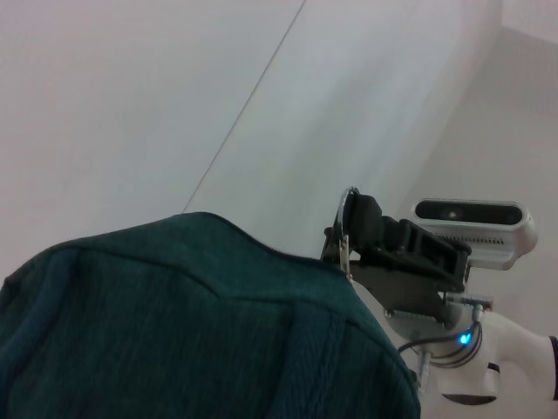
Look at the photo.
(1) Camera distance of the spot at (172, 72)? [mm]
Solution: It's about 576 mm away.
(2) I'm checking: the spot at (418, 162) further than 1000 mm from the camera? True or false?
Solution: true
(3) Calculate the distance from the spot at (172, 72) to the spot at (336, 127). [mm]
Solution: Best guess: 474 mm.
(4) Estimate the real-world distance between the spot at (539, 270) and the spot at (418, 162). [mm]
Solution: Just about 477 mm.
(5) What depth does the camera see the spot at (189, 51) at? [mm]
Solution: The spot at (189, 51) sits about 583 mm away.
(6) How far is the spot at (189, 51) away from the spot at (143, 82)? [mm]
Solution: Around 69 mm.
